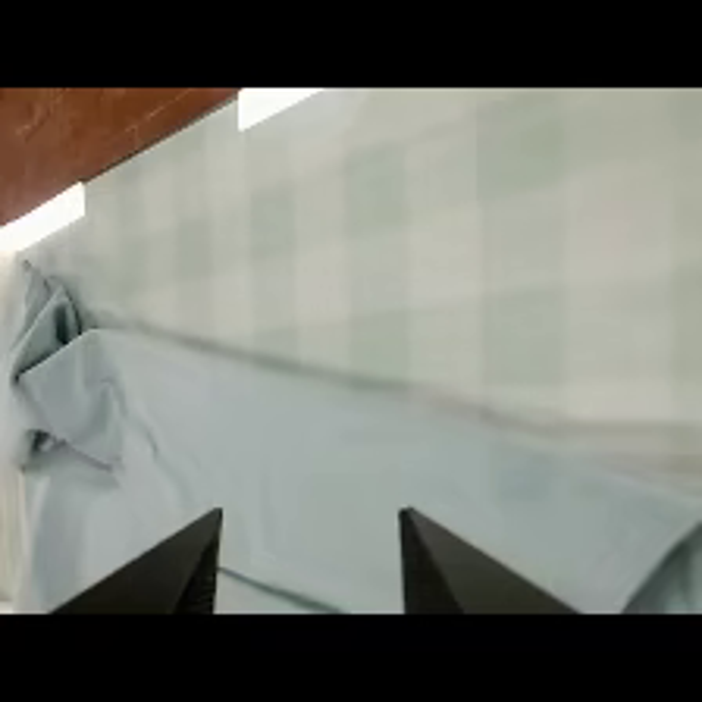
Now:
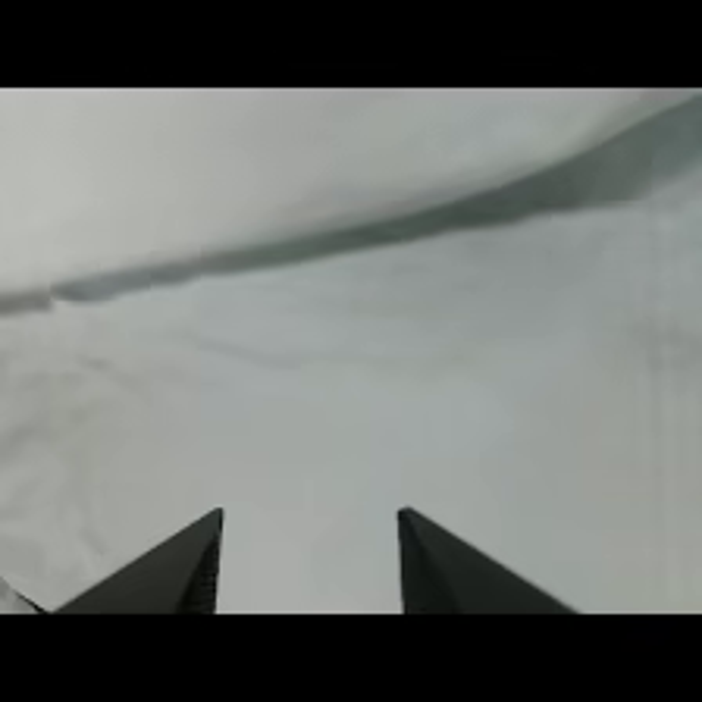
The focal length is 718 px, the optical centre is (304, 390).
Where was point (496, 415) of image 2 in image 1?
out of view
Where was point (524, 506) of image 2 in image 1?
out of view
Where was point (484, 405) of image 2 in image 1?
out of view
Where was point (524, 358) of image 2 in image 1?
out of view
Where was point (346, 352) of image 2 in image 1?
out of view
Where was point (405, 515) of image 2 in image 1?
on the gripper
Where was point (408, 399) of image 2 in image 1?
out of view
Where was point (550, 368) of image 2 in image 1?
out of view
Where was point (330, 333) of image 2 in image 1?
out of view
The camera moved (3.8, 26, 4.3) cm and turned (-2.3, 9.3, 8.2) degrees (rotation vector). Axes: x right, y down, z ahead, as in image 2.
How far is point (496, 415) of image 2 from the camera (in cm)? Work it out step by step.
Match in image 1: out of view, so can't triangulate
Depth by eye ≈ 26.2 cm
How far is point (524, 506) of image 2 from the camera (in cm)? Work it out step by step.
Match in image 1: out of view, so can't triangulate
Depth by eye ≈ 25.9 cm
